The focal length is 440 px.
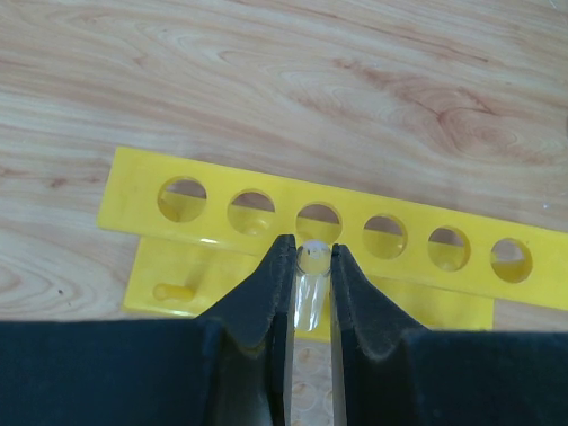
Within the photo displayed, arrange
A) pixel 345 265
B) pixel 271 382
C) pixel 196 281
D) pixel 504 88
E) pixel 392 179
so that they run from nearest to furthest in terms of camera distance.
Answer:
pixel 271 382, pixel 345 265, pixel 196 281, pixel 392 179, pixel 504 88

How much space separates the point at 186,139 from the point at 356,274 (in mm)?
219

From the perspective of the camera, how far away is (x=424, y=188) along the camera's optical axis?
12.06 inches

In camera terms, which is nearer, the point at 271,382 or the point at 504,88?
the point at 271,382

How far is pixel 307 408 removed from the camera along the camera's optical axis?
0.889 ft

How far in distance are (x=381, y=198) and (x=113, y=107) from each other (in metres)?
0.200

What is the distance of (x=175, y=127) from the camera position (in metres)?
0.305

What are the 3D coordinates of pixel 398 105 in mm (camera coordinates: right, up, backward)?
(85, 80, -318)

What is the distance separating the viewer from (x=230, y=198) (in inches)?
8.03

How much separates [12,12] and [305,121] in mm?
218

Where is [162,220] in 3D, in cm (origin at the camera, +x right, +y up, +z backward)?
(-5.3, -0.3, -20.0)

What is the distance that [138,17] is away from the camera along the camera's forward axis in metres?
0.320

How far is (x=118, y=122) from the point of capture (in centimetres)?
30.3

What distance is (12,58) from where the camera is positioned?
0.307 meters

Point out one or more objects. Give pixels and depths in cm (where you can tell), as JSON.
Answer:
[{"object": "clear test tube", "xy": [312, 286]}, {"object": "yellow rack", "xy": [131, 195], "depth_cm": 20.2}]

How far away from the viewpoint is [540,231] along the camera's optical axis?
20.9cm

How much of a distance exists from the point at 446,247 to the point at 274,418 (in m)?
0.233

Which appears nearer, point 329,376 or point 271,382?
point 271,382
